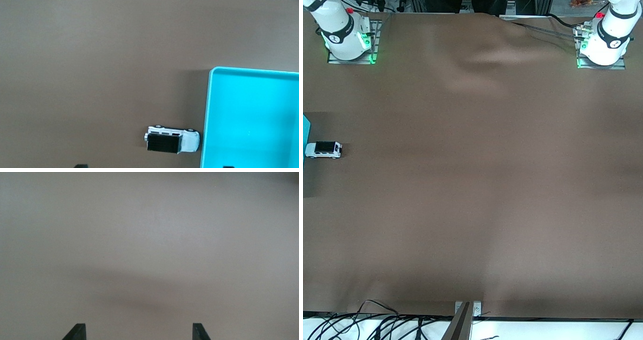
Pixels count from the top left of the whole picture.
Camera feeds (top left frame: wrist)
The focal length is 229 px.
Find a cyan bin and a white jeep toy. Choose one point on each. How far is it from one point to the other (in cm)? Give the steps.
Cyan bin: pixel (265, 133), depth ~ 56.3 cm
White jeep toy: pixel (172, 141), depth ~ 52.4 cm
Difference across the image ~ 23.1 cm
Depth difference = 56.3 - 52.4 = 3.9 cm
Distance = sqrt(difference across the image**2 + depth difference**2) = sqrt(23.1**2 + 3.9**2) = 23.4 cm
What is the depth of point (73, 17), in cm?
54.0
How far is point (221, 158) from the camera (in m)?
0.578
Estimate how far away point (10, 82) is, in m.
0.566
